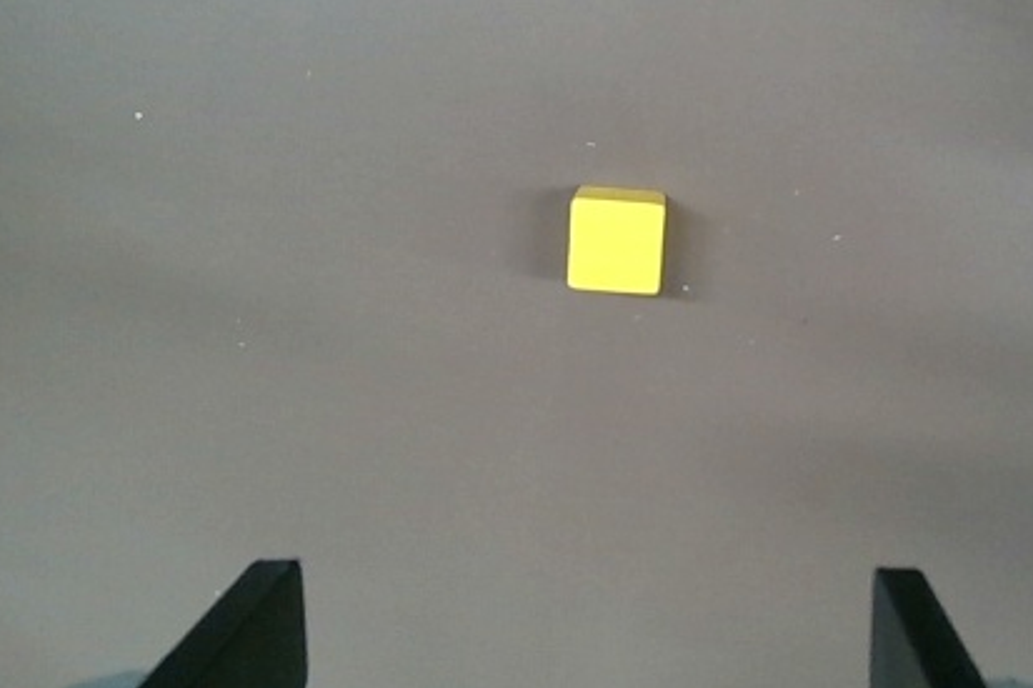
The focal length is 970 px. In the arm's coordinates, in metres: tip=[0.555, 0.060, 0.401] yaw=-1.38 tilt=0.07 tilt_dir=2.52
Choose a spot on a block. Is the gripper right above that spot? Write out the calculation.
Block: pixel (619, 243)
Where the gripper would land: (669, 228)
Gap right in the picture ≈ -0.025 m
Gap up in the picture ≈ 0.000 m
Picture right, in the arm's axes = (cos(yaw), sin(yaw)) = (cos(-1.38), sin(-1.38)) = (0.190, -0.982)
Picture up, in the arm's axes = (-sin(yaw), cos(yaw)) = (0.982, 0.190)
Move = gap right × picture right + gap up × picture up = -0.025 × (0.190, -0.982) + 0.000 × (0.982, 0.190) = (-0.005, 0.025) m
Goal = tip + move = (0.555, 0.060) + (-0.005, 0.025) = (0.550, 0.085) m
Length of the move = √((-0.005)² + 0.025²) = 0.025 m
Lined up (within 0.02 m)? 0.025 ≥ 0.02, so no
